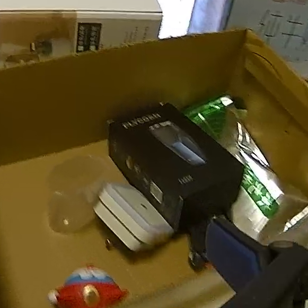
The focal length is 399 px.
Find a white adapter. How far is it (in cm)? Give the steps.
Location: (132, 220)
Edges: (102, 188), (156, 244)
Apparent span = sqrt((156 - 102)^2 + (244 - 188)^2) = 78 px
Physical span ≈ 6.7 cm
Depth = focal length * physical span / apparent span = 399 * 6.7 / 78 = 34.3 cm
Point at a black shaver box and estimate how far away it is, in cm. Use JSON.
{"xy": [172, 162], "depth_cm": 35.5}
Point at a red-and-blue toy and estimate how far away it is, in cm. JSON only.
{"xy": [87, 297], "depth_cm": 26.3}
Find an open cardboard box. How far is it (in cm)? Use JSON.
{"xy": [21, 109], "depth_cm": 35.9}
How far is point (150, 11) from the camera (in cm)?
39.9
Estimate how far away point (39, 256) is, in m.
0.343
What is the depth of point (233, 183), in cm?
34.9
